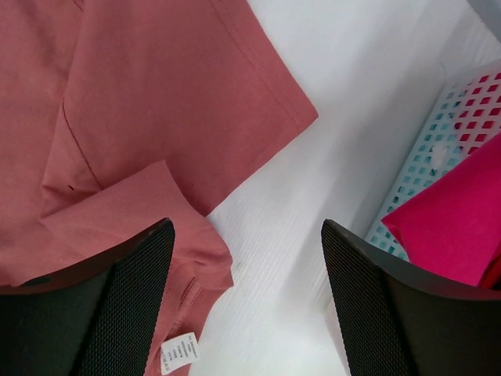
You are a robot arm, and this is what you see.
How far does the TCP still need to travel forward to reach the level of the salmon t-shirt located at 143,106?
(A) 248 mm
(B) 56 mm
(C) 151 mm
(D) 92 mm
(D) 92 mm
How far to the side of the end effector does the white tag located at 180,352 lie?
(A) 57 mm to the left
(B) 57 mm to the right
(A) 57 mm to the left
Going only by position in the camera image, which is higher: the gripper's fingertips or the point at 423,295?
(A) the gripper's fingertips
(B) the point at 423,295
(A) the gripper's fingertips
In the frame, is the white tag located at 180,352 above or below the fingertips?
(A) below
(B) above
(A) below
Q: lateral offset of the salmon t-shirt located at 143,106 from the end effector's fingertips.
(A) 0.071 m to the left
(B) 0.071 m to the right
(A) 0.071 m to the left
